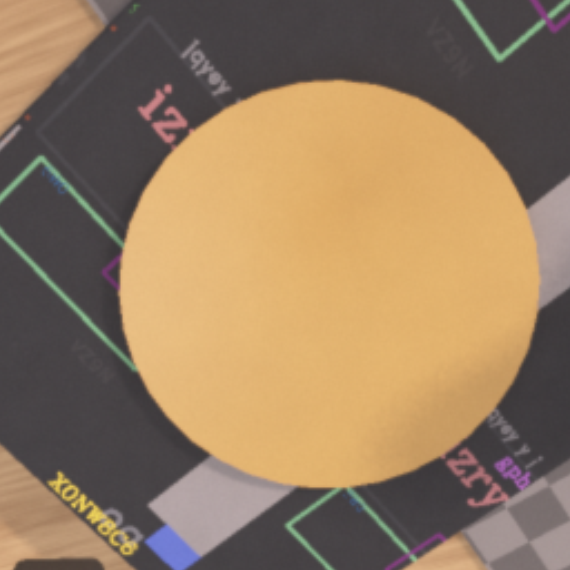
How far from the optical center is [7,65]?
0.616ft

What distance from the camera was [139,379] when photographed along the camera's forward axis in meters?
0.184

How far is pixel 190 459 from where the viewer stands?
18.9cm

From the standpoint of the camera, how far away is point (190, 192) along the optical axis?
0.169 metres

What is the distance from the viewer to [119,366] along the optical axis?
0.183m

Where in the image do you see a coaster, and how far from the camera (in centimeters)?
(330,283), 17.3 centimeters

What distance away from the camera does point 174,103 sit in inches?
6.63

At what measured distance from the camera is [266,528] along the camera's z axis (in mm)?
193
